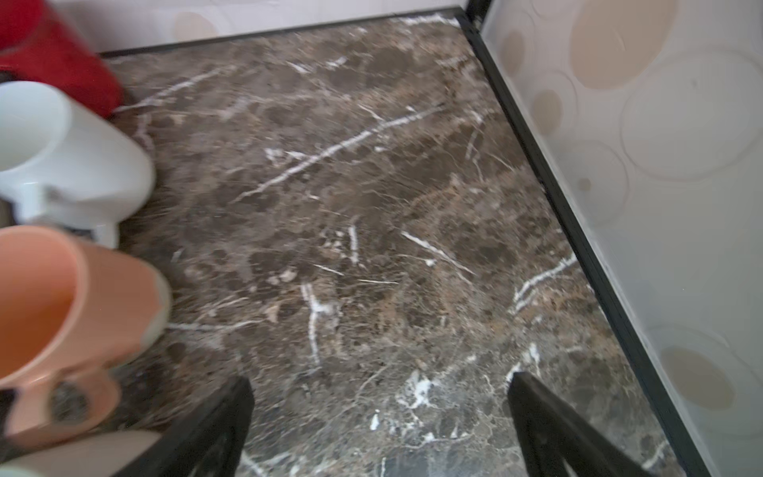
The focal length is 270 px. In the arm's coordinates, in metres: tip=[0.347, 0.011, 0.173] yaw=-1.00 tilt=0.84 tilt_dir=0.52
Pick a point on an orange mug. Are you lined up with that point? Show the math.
Orange mug: pixel (86, 302)
Where the gripper would land if it went straight down: (369, 362)
Error right in the image ≈ -0.170 m
Error up in the image ≈ 0.038 m
Image right, in the arm's axes = (cos(yaw), sin(yaw)) = (cos(-1.00), sin(-1.00)) = (0.540, -0.841)
Image up, in the arm's axes = (-sin(yaw), cos(yaw)) = (0.841, 0.540)
Move = error right · image right + error up · image up = -0.170 · (0.540, -0.841) + 0.038 · (0.841, 0.540) = (-0.060, 0.163) m
Goal = tip + move = (0.347, 0.011) + (-0.060, 0.163) = (0.287, 0.174) m
Distance to move = √((-0.060)² + 0.163²) = 0.174 m
Lined up (within 0.02 m)? 0.174 ≥ 0.02, so no
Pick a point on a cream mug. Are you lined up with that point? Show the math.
Cream mug: pixel (75, 171)
Where the gripper would land if it went straight down: (369, 362)
Error right in the image ≈ -0.229 m
Error up in the image ≈ 0.134 m
Image right, in the arm's axes = (cos(yaw), sin(yaw)) = (cos(-1.00), sin(-1.00)) = (0.540, -0.841)
Image up, in the arm's axes = (-sin(yaw), cos(yaw)) = (0.841, 0.540)
Move = error right · image right + error up · image up = -0.229 · (0.540, -0.841) + 0.134 · (0.841, 0.540) = (-0.011, 0.265) m
Goal = tip + move = (0.347, 0.011) + (-0.011, 0.265) = (0.336, 0.276) m
Distance to move = √((-0.011)² + 0.265²) = 0.265 m
Lined up (within 0.02 m)? 0.265 ≥ 0.02, so no
